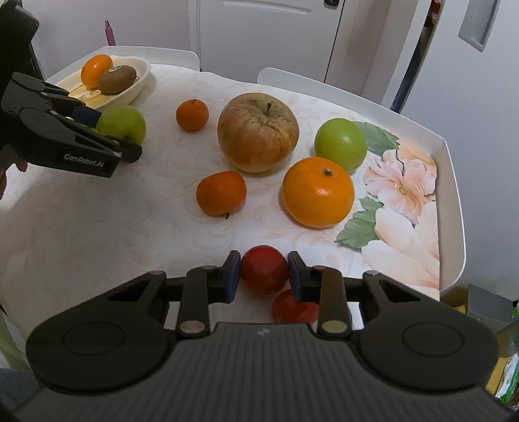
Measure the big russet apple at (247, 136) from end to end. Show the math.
Actual size ≈ 6.9 cm
Edge pixels: (224, 155), (287, 106)
Apparent size = √((287 − 224)² + (155 − 106)²) = 80 px
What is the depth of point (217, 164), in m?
0.23
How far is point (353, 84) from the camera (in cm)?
101.5
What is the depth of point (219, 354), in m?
0.05
